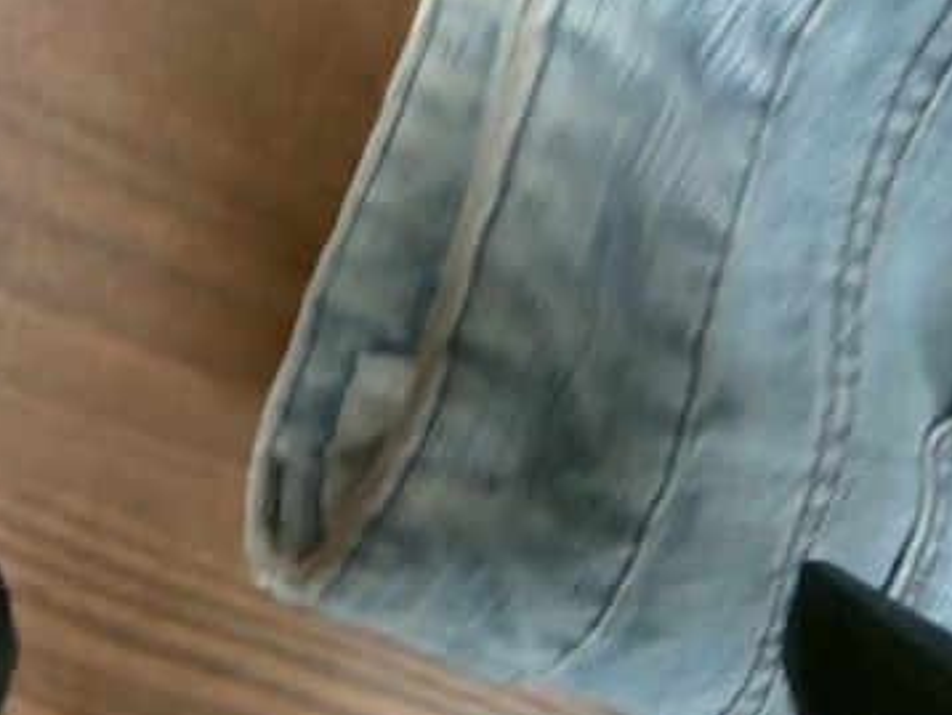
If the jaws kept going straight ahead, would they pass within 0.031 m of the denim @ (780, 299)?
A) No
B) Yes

A) No

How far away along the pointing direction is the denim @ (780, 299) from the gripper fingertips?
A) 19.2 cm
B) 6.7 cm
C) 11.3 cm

B) 6.7 cm

